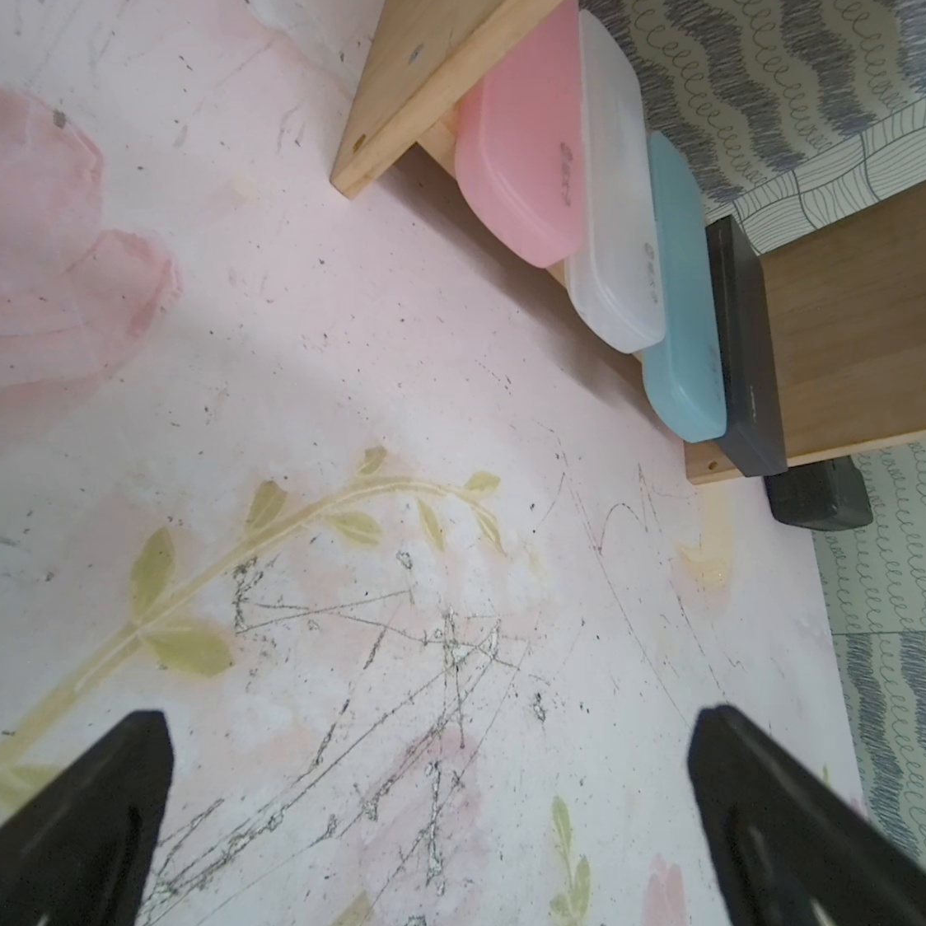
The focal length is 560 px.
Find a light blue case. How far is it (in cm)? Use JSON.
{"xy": [685, 395], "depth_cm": 31.5}
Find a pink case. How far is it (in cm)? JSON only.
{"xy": [521, 114], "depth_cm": 25.5}
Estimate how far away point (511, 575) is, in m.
0.30
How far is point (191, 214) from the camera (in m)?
0.22
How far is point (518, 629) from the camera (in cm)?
29.2
